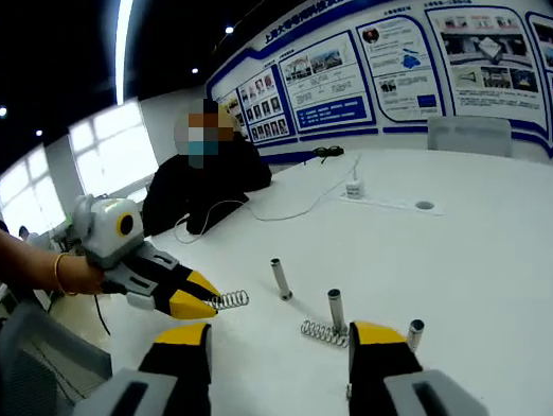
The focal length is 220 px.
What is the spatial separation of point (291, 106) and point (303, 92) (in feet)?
0.990

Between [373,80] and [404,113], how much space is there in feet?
1.474

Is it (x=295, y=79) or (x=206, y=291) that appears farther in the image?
(x=295, y=79)

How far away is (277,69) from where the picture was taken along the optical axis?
2.679 metres

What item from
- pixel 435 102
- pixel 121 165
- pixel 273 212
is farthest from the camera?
pixel 121 165

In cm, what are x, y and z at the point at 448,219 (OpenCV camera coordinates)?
(31.0, 1.5, 31.4)

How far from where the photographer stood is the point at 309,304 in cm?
25.1

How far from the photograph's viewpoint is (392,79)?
1.654 metres

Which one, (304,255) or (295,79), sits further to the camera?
(295,79)

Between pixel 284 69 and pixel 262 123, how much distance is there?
1061mm

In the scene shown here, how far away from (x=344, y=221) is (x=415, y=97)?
1.927 meters

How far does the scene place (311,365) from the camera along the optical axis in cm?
17.0

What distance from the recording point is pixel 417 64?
4.514 ft

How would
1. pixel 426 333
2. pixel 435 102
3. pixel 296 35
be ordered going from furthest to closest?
pixel 296 35, pixel 435 102, pixel 426 333

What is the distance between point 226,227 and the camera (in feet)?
1.856

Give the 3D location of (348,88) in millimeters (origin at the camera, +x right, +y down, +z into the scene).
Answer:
(762, -1302, 2083)

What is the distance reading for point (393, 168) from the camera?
0.666 meters

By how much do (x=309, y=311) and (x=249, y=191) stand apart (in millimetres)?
642

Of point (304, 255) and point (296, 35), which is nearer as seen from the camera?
point (304, 255)

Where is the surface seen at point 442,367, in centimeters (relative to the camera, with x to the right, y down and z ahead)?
(14.4, 13.6, 11.4)

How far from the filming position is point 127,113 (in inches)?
140.74

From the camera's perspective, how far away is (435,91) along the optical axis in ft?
4.539

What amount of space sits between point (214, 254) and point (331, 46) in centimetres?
250.9
